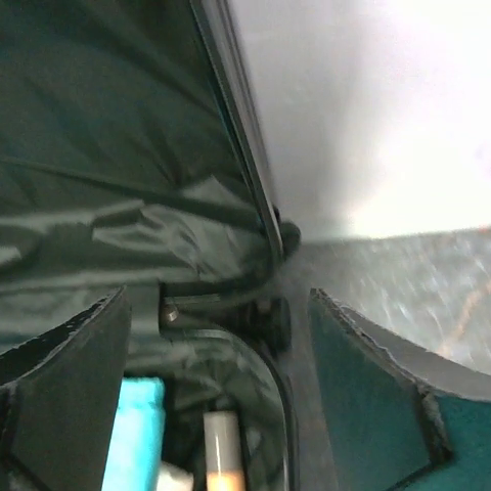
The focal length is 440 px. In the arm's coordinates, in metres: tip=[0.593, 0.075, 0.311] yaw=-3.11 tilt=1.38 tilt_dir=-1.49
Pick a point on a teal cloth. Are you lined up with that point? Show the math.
Teal cloth: at (139, 421)
Going straight down, the gripper lands at: (288, 389)
Gap right in the picture ≈ -0.117 m
Gap up in the picture ≈ -0.015 m
Picture right, in the arm's axes = (cos(yaw), sin(yaw)) = (cos(-3.11), sin(-3.11)) = (-1.000, -0.032)
Picture up, in the arm's axes = (-sin(yaw), cos(yaw)) = (0.032, -1.000)
Move = gap right * picture right + gap up * picture up = -0.117 * (-1.000, -0.032) + (-0.015) * (0.032, -1.000) = (0.117, 0.019) m
Goal = tip + move = (0.593, 0.075) + (0.117, 0.019) = (0.710, 0.094) m
Distance to move = sqrt(0.117^2 + 0.019^2) = 0.119 m
Lined up (within 0.02 m)? 0.119 >= 0.02, so no
